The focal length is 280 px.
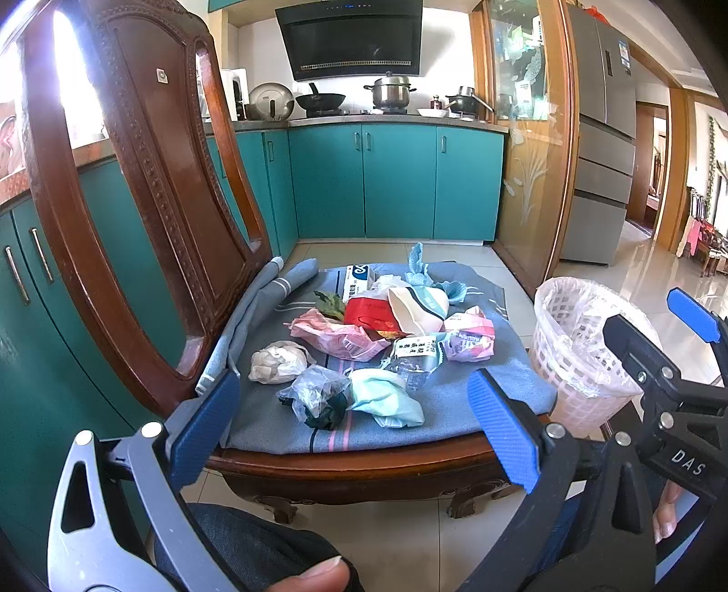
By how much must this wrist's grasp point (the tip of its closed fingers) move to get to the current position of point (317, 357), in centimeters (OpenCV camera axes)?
(-4.8, 5.3, 24.1)

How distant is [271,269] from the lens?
44.5 centimetres

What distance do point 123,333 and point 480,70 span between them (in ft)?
7.55

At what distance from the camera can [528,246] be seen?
1.21 metres

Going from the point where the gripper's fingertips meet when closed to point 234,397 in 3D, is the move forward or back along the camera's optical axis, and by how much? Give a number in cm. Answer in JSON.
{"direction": "back", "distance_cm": 3.0}

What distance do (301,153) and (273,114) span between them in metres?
0.36

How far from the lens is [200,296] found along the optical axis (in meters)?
0.28

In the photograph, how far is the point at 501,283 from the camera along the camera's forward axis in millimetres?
1309

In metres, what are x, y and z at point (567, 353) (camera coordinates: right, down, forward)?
(0.270, 0.077, 0.270)

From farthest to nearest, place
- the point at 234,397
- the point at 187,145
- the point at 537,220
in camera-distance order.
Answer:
the point at 537,220 → the point at 187,145 → the point at 234,397

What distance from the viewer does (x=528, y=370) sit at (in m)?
0.30

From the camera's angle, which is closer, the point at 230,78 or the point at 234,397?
the point at 234,397

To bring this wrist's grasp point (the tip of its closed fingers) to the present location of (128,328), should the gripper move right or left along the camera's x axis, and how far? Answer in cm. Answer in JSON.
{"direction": "left", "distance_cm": 17.5}

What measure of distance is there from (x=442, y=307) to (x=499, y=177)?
146.3cm

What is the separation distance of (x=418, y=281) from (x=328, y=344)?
21.0cm

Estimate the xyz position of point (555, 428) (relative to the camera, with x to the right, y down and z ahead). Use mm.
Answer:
(62, 41, 61)

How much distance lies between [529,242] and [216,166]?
141.4 cm

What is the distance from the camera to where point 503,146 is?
133.3cm

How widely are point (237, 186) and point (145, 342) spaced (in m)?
0.35

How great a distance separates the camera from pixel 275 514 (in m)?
0.45

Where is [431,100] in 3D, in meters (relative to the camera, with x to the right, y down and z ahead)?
(0.563, -1.390, 1.610)

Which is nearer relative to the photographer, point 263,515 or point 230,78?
point 263,515

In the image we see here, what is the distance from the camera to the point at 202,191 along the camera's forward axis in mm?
316

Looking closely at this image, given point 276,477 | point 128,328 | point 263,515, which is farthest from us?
point 263,515

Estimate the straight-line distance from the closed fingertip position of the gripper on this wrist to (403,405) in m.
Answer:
0.14

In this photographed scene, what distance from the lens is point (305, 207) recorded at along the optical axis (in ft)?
5.35

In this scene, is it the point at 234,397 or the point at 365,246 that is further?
the point at 365,246
